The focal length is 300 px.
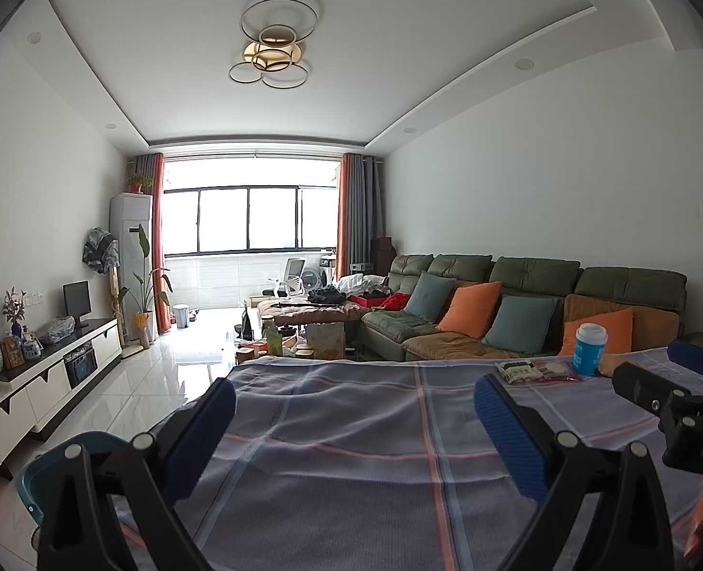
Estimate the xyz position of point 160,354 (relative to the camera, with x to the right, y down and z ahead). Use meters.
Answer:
(-1.879, 0.659, 2.395)

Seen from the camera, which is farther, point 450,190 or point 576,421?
point 450,190

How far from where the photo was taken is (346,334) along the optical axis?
8.121 feet

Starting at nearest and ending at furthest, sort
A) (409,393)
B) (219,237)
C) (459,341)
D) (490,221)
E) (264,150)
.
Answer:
(409,393)
(459,341)
(490,221)
(264,150)
(219,237)

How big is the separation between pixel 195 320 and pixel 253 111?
2.920 meters

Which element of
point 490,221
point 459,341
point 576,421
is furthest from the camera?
point 490,221

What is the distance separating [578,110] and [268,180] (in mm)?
4436

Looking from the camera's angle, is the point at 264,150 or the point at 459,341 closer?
the point at 459,341

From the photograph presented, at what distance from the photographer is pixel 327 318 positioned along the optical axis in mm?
2369

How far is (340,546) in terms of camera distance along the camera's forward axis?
0.138 metres

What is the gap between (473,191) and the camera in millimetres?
2312

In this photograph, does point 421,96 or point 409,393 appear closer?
point 409,393

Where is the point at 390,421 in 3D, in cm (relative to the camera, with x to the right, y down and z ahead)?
(4.3, 15.0, 30.1)

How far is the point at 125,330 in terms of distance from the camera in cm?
242.4

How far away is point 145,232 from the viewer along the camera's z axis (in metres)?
2.702

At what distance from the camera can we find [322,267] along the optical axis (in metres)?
4.647

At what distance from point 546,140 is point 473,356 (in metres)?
1.544

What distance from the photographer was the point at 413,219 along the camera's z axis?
127.63 inches

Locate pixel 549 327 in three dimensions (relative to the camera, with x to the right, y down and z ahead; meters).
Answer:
(1.029, 0.211, 1.281)

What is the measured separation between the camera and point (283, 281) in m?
4.024

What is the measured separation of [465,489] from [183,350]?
9.921 ft

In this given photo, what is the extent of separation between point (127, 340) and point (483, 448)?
3337 mm

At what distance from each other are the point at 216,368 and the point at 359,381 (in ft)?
7.216
